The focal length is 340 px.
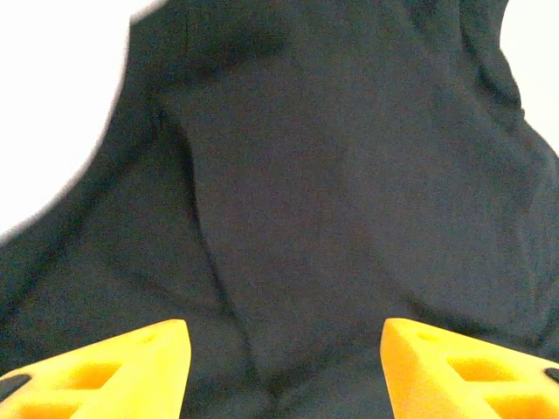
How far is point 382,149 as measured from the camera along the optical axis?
23.7 centimetres

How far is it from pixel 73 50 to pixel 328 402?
0.240 m

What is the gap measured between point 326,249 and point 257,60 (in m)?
0.117

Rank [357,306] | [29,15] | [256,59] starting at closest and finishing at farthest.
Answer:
[29,15] < [256,59] < [357,306]

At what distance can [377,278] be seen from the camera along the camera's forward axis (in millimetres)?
243

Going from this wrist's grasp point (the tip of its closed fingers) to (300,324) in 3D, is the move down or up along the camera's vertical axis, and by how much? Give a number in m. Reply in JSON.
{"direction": "down", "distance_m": 0.035}

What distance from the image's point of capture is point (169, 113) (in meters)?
0.159

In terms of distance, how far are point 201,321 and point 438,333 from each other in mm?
125

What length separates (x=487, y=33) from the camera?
0.298 m

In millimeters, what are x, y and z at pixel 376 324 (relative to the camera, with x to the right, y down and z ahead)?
(69, 83, 246)

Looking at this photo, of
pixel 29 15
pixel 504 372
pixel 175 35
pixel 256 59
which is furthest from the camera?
pixel 256 59

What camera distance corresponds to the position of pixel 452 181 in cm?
28.5

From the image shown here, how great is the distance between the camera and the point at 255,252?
18.8 cm

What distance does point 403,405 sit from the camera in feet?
0.260

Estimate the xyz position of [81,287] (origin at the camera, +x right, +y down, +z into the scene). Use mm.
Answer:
(-84, 33, 144)

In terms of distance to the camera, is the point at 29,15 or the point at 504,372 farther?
the point at 29,15

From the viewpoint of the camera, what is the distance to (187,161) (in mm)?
165

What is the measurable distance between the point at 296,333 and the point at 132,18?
18.4 cm

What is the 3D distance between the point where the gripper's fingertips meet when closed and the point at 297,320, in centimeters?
11.8

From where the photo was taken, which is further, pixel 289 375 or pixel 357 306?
pixel 357 306

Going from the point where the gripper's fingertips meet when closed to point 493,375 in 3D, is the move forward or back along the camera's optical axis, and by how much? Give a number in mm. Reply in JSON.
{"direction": "back", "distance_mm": 25}

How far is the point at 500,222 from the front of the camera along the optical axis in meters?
0.335

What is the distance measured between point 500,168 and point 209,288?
300 mm

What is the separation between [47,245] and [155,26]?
0.104 meters

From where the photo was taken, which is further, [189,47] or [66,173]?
[189,47]

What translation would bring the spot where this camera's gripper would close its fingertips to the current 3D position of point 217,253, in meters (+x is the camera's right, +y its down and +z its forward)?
(-0.034, -0.012, 0.083)

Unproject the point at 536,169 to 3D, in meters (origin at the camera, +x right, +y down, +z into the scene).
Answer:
(0.280, -0.043, 0.371)
